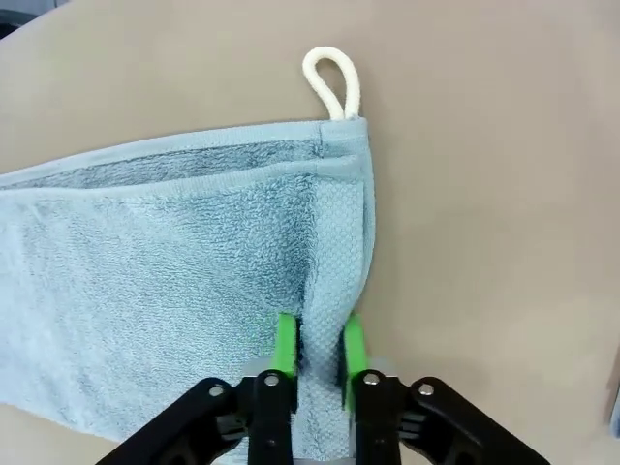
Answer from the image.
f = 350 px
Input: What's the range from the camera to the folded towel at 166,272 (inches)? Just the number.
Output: 6.0
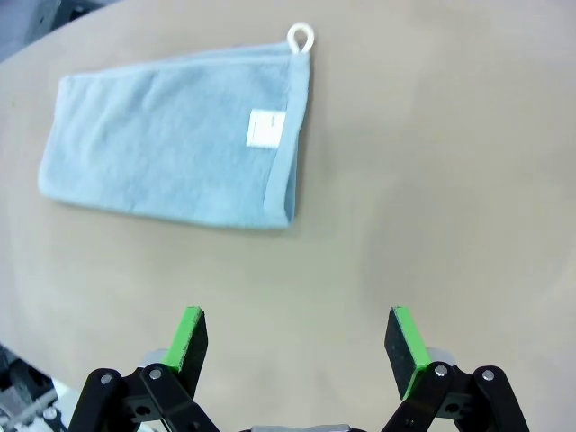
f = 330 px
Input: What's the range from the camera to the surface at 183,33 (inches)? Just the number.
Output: 11.6
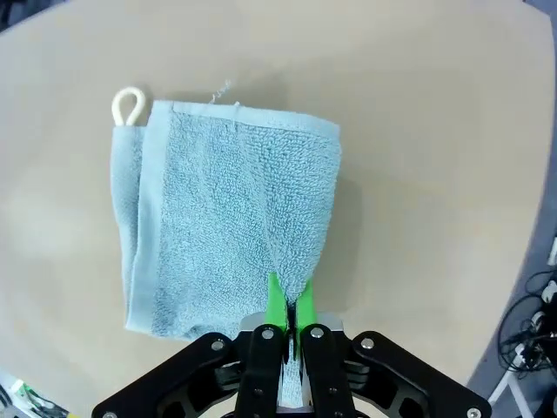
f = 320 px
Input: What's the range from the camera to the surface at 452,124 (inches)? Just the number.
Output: 7.1
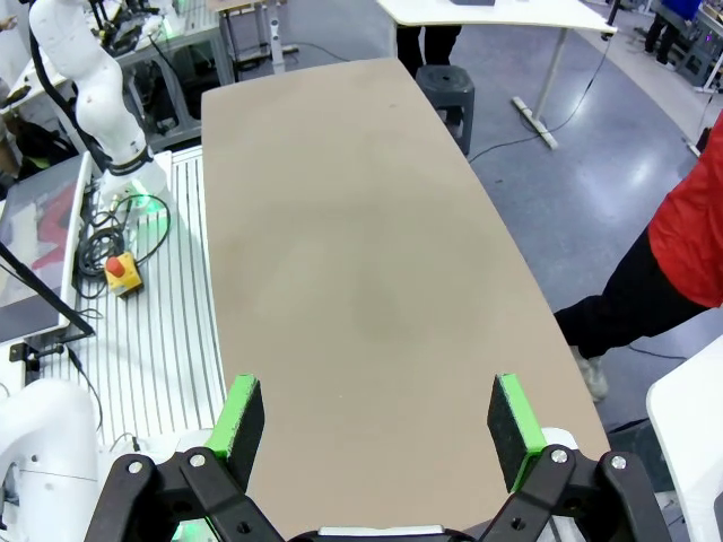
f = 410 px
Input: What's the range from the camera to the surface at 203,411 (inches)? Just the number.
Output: 29.5
